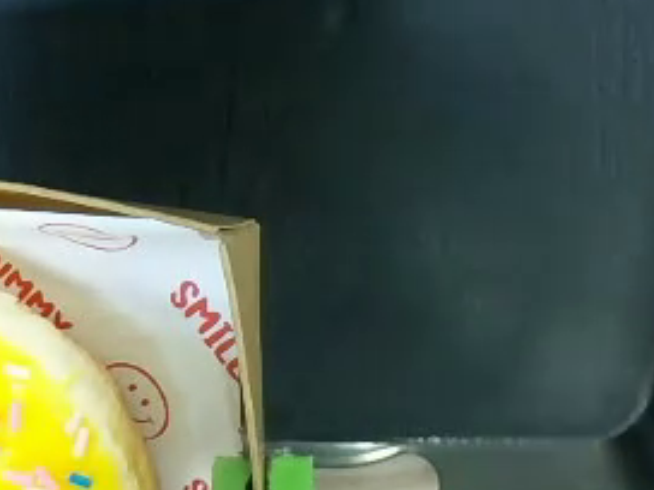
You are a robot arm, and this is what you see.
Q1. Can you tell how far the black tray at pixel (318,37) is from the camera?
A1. Looks like 25.8 cm.

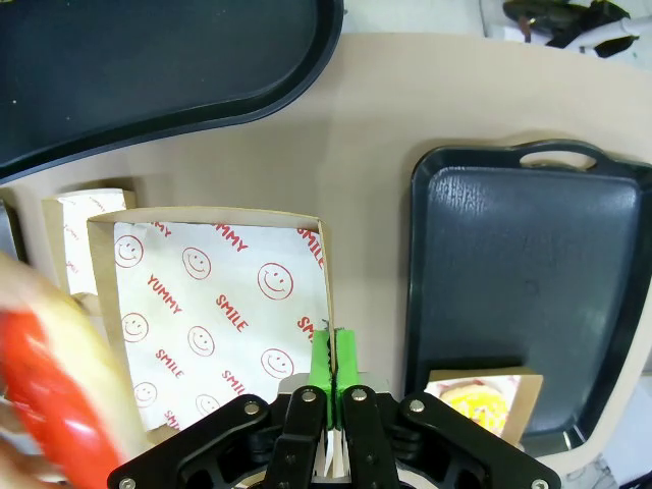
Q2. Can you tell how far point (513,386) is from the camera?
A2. Looks like 34.4 cm.

